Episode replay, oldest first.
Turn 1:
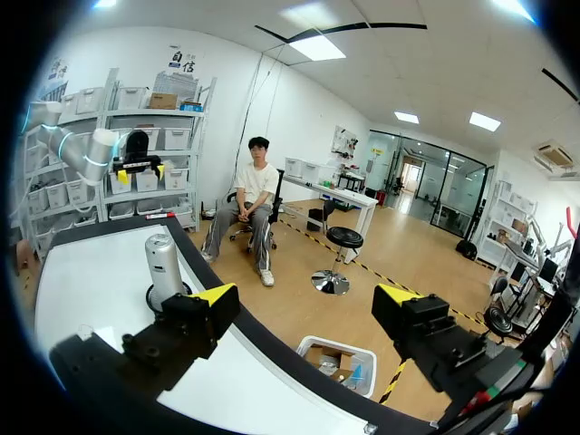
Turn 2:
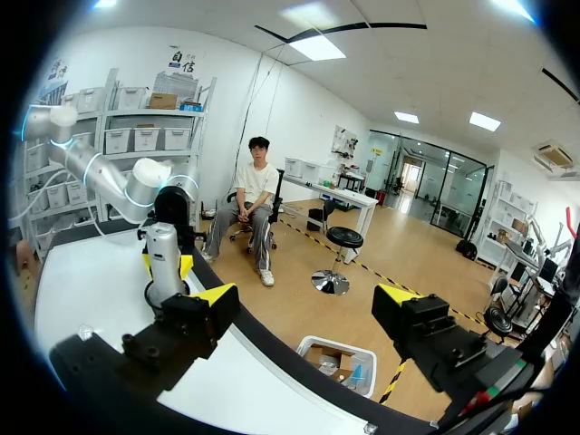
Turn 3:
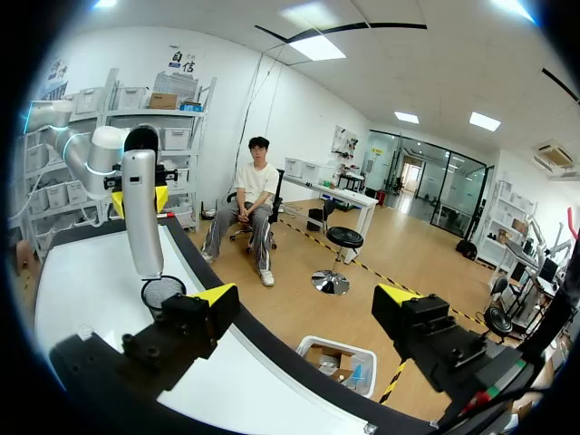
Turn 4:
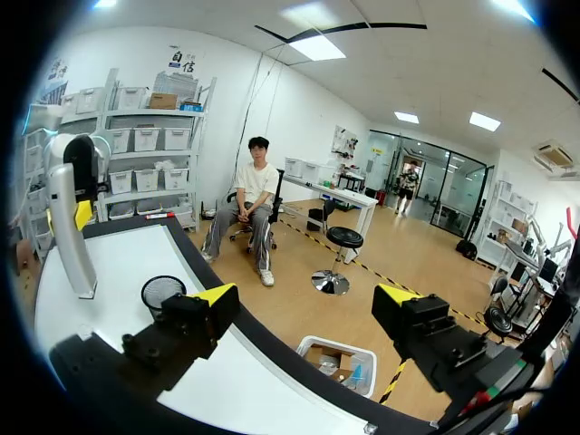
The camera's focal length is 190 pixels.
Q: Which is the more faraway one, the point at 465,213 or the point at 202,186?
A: point at 465,213
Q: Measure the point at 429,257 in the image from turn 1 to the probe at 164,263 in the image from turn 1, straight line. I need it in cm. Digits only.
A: 350
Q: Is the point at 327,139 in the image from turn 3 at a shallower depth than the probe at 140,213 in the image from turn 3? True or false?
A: false
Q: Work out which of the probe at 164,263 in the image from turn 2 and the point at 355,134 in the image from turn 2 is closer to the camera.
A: probe at 164,263 in the image from turn 2
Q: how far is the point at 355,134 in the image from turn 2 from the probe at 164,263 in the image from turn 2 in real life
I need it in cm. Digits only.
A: 569
